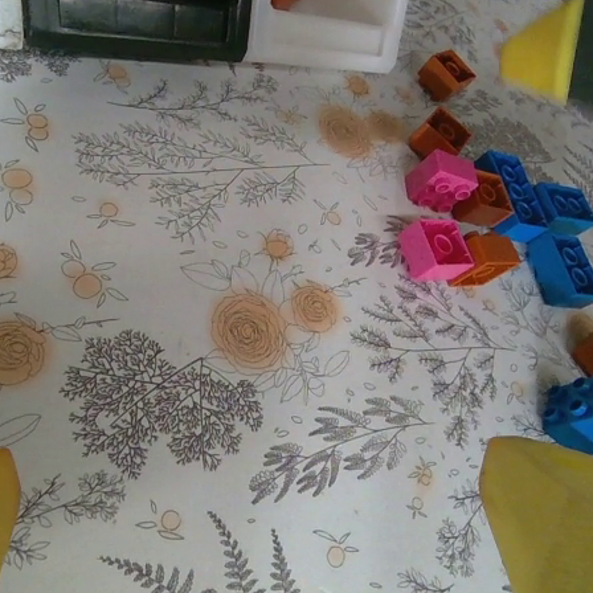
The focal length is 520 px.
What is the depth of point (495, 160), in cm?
37.4
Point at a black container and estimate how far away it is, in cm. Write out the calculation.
Location: (179, 11)
Edges: (24, 11), (249, 11)
Apparent span = 249 - 24 = 225 px
Physical span ~ 11.8 cm
Distance = focal length * physical span / apparent span = 520 * 11.8 / 225 = 27.3 cm
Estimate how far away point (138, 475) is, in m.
0.20
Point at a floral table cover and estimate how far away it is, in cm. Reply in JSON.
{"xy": [121, 272], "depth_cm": 23.5}
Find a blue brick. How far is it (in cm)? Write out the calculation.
Location: (568, 279)
Edges: (547, 232), (578, 308)
Apparent span = sqrt((578 - 547)**2 + (308 - 232)**2) = 82 px
Physical span ~ 5.5 cm
Distance = focal length * physical span / apparent span = 520 * 5.5 / 82 = 34.9 cm
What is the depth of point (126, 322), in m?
0.23
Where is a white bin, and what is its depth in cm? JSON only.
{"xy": [344, 27], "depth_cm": 32.4}
